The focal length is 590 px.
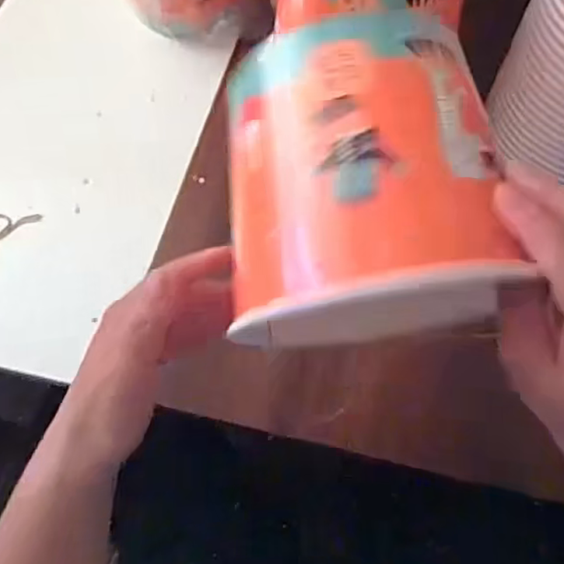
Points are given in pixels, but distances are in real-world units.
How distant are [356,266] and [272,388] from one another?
0.258 m

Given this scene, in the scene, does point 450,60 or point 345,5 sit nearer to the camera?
point 450,60

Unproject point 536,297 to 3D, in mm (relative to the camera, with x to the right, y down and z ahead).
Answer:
(109, 7, 251)

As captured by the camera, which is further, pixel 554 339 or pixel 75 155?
pixel 75 155

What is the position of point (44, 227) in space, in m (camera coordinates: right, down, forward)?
(-0.226, -0.052, 0.557)

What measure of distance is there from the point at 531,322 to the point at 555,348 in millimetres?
15

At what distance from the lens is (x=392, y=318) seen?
1.185ft

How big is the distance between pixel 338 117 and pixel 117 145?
0.400 meters

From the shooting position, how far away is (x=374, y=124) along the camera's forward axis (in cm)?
25.4

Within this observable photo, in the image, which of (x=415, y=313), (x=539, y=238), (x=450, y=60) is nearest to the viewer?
(x=539, y=238)

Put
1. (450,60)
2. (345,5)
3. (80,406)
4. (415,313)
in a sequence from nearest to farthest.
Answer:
1. (450,60)
2. (80,406)
3. (415,313)
4. (345,5)

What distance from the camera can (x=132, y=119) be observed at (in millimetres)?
620

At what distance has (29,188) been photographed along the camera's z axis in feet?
1.871

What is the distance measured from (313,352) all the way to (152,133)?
29.1 cm

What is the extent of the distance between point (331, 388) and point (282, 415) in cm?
4.7

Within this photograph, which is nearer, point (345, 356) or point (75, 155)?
point (345, 356)

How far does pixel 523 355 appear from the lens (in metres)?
0.269

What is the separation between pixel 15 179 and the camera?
0.575 meters

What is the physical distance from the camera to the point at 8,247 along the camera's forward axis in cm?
54.8

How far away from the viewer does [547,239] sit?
0.803 ft

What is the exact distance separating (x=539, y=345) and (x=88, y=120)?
52.3cm

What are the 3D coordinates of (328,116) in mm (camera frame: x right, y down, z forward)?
(21, -74, 260)

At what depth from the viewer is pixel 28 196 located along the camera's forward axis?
56.6cm
